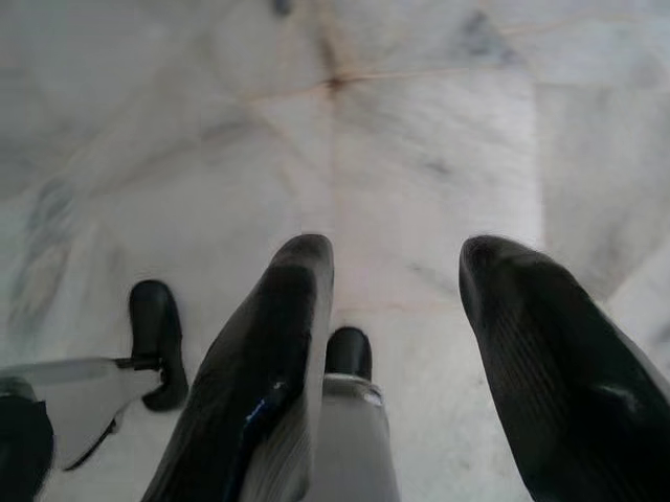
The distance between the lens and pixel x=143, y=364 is 550 mm.
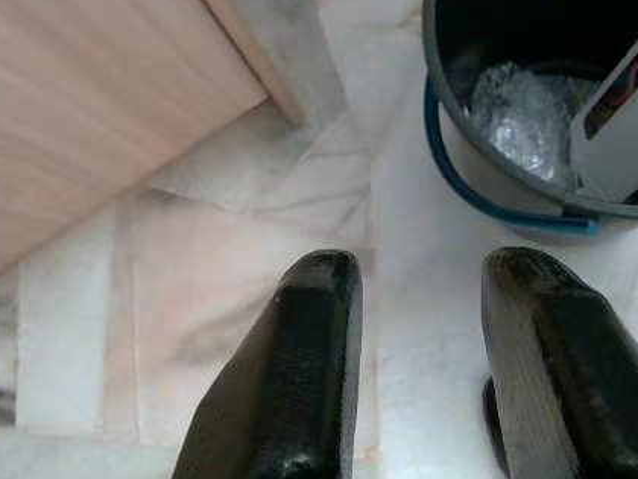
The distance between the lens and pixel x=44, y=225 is 646 mm.
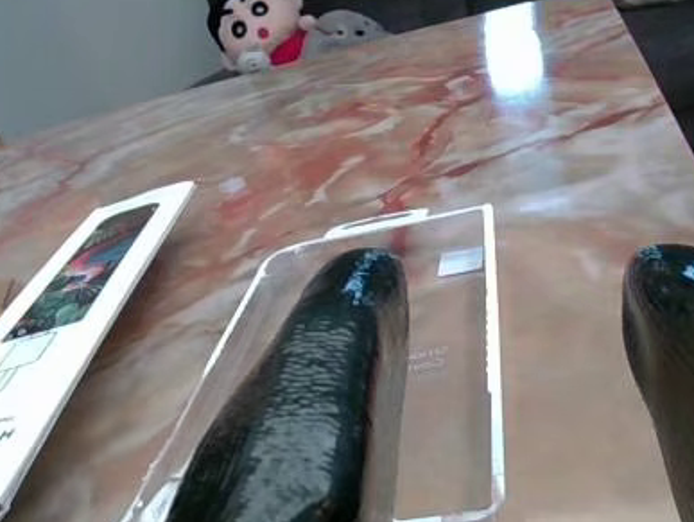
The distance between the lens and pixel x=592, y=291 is 258 mm.
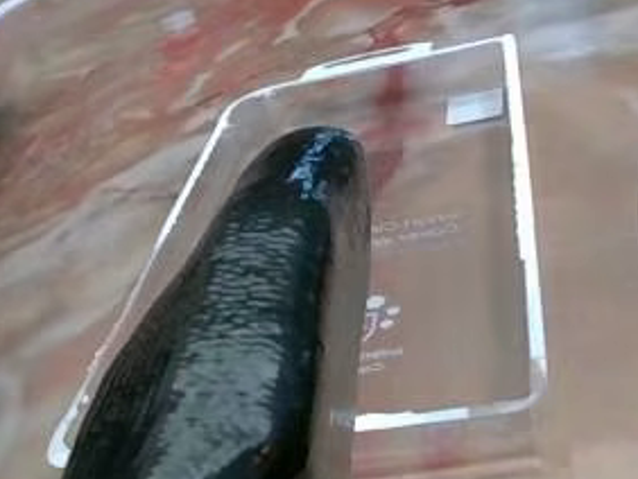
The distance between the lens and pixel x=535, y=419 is 172 mm.
